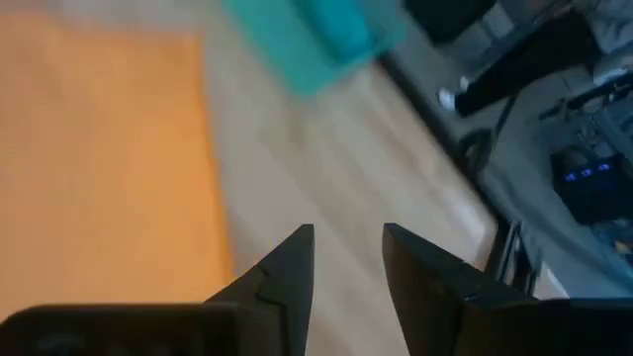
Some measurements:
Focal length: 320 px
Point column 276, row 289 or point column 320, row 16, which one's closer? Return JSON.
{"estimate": "point column 276, row 289"}

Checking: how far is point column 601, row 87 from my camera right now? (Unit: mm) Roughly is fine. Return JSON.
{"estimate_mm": 2555}

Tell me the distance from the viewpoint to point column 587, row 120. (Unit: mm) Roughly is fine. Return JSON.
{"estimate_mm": 2562}

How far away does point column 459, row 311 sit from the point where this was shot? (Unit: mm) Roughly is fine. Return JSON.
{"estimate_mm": 60}

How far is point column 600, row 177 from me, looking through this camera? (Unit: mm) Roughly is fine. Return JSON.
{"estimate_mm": 2253}

